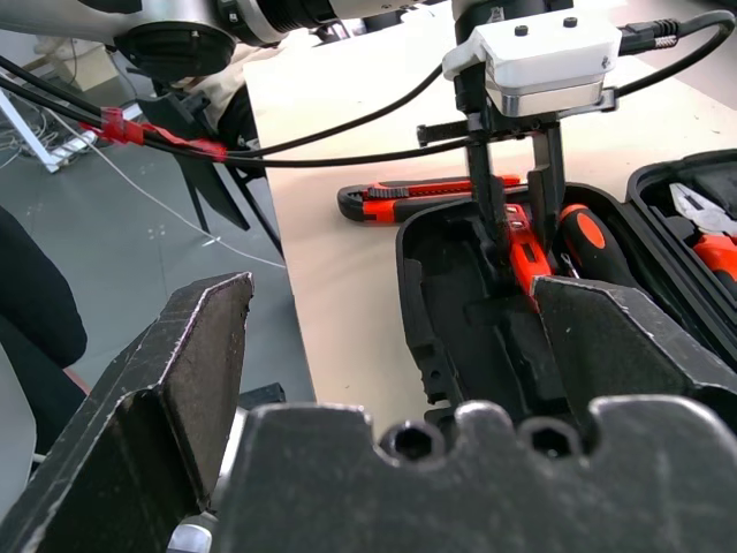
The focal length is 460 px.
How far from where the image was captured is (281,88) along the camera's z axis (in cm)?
53.8

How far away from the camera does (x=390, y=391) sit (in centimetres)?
24.9

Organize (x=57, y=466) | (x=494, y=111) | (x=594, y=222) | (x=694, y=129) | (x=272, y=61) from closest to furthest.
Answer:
(x=57, y=466)
(x=494, y=111)
(x=594, y=222)
(x=694, y=129)
(x=272, y=61)

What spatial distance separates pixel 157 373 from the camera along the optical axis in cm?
6.0

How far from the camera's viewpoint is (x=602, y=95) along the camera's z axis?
0.187 meters

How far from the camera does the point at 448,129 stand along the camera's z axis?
252 mm

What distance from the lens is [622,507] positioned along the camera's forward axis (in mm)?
41

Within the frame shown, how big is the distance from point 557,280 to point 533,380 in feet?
0.465

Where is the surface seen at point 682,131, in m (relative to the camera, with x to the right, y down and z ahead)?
(0.254, -0.111, 0.363)

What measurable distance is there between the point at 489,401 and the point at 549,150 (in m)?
0.133

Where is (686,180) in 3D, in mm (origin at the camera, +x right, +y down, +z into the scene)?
(207, -58, 293)

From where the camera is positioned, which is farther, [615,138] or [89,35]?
[615,138]

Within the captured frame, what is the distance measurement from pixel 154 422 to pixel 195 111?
3.388 feet

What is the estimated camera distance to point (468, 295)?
276 millimetres

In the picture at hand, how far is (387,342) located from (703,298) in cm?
16.4

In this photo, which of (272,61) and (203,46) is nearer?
(203,46)

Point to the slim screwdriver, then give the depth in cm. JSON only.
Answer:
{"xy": [523, 262], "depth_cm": 26.0}

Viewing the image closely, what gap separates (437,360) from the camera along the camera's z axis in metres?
0.224
